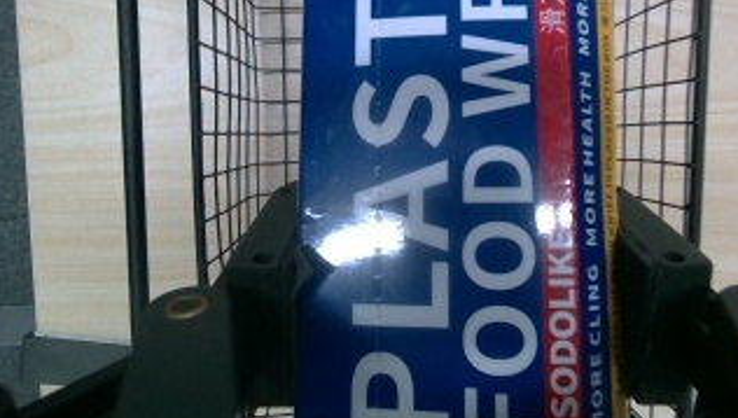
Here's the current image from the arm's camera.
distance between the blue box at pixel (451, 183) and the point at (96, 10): 215mm.
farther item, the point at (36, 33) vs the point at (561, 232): The point at (36, 33).
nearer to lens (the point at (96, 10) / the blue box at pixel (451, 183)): The blue box at pixel (451, 183).
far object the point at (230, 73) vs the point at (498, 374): The point at (230, 73).
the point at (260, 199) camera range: 230mm.
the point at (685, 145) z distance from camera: 225mm.
